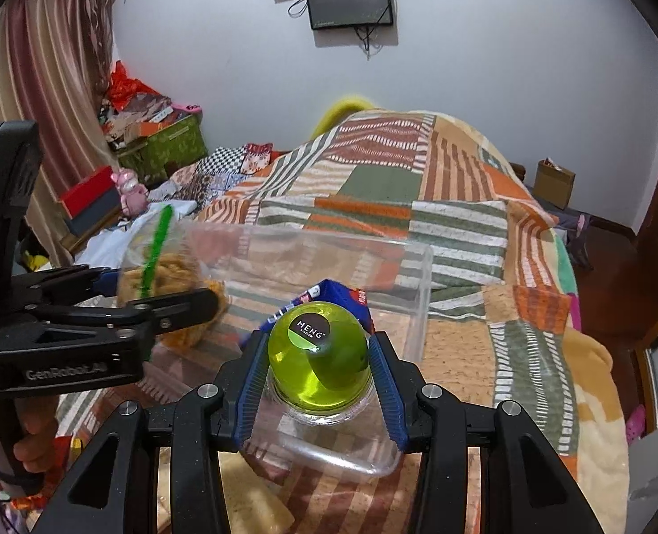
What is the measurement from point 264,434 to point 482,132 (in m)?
1.558

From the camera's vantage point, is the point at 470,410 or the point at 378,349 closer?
the point at 470,410

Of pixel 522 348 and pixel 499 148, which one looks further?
pixel 499 148

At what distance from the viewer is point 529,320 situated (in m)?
0.204

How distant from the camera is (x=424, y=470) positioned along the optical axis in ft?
0.162

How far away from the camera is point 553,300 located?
0.202 meters

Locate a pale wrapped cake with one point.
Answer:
[253, 507]

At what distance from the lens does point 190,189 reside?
3.056 ft

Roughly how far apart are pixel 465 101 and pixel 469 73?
15.6 centimetres

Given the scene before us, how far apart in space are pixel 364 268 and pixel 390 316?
2.19 inches

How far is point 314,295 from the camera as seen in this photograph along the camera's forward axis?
0.560ft

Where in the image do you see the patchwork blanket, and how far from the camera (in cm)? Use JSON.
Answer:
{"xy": [458, 226], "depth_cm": 28.4}

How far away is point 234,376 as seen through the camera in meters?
0.083

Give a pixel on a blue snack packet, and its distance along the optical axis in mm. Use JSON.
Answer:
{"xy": [337, 293], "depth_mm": 171}

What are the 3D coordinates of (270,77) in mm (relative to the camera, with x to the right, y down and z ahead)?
(-309, -1048, 1236)

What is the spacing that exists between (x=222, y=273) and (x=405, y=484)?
0.286 meters

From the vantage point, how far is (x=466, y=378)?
0.177 meters

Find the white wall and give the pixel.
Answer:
(503,66)

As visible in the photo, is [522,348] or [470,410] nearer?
[470,410]

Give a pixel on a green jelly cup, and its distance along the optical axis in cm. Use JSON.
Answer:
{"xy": [318, 359], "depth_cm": 10.0}

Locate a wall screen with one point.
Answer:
(347,1)

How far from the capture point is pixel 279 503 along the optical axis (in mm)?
102

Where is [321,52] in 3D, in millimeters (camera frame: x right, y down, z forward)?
(-23, -1090, 1090)
